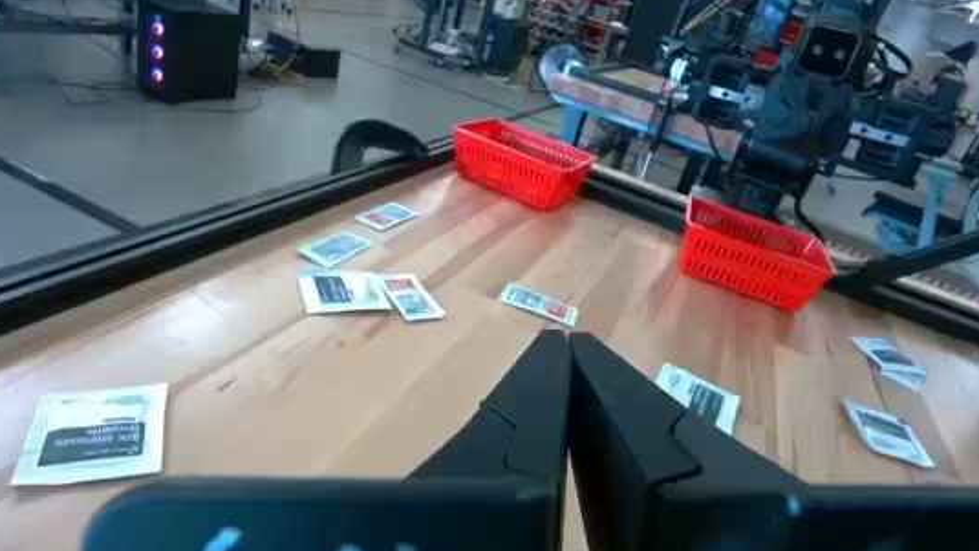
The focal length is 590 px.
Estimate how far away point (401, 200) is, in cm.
59.0
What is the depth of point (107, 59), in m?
3.146
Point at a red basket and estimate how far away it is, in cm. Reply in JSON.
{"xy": [509, 158], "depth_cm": 66.0}
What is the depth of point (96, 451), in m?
0.252
